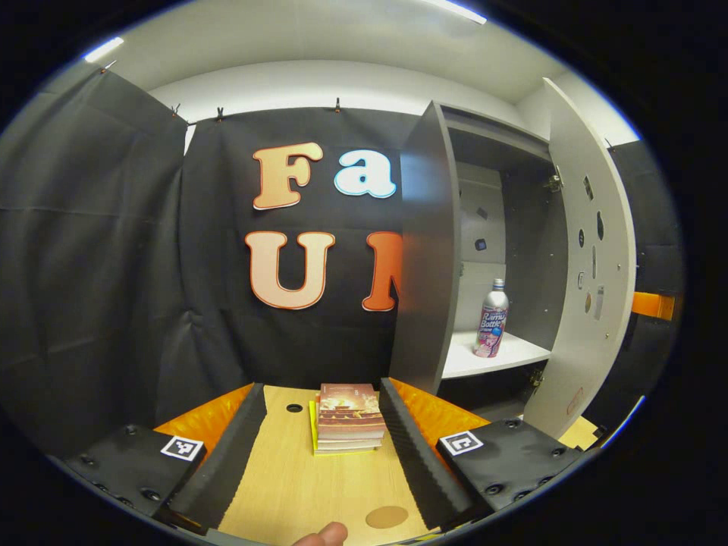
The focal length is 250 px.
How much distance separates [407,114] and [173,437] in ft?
4.21

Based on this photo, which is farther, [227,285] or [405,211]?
[227,285]

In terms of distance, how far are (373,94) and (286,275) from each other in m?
1.07

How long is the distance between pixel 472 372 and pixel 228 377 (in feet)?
2.97

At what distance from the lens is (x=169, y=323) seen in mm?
641

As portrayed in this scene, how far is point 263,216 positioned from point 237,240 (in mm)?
144

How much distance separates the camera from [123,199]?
0.43m

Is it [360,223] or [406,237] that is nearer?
[406,237]

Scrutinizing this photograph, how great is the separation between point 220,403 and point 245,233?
84.8 cm

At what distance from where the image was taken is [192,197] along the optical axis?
729mm

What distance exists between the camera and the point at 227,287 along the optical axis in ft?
2.74

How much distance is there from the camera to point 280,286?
0.85 m

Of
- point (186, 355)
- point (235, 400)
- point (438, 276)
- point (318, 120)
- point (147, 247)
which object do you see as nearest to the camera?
point (235, 400)

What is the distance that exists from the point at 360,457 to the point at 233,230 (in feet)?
3.18

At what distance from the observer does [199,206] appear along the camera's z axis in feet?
2.44

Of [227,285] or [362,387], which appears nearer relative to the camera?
[362,387]

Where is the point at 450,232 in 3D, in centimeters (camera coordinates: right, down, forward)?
(15.7, -8.2, 42.0)

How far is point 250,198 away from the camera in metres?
0.82

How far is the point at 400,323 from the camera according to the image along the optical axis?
707 mm

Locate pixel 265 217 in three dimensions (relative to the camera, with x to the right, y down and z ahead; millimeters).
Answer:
(-358, -237, 833)

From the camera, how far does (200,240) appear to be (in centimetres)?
75.5

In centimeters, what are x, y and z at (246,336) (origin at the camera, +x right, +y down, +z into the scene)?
(-45.0, 28.2, 84.5)

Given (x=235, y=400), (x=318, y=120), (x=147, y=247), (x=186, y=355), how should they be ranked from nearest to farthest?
(x=235, y=400), (x=147, y=247), (x=186, y=355), (x=318, y=120)
